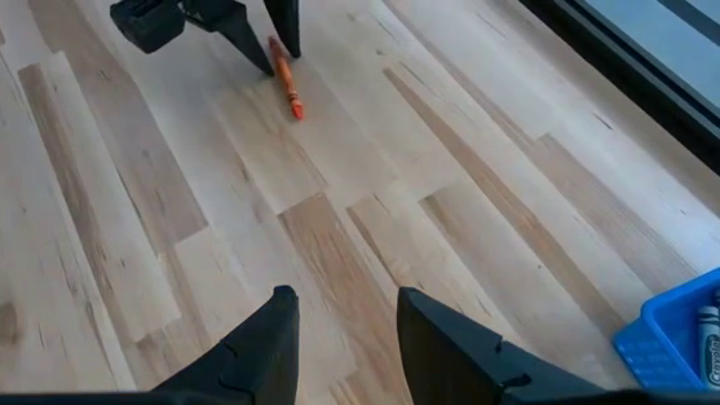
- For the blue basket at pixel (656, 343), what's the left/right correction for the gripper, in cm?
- 15.9 cm right.
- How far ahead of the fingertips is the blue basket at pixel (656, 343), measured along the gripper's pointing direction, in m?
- 0.079 m.
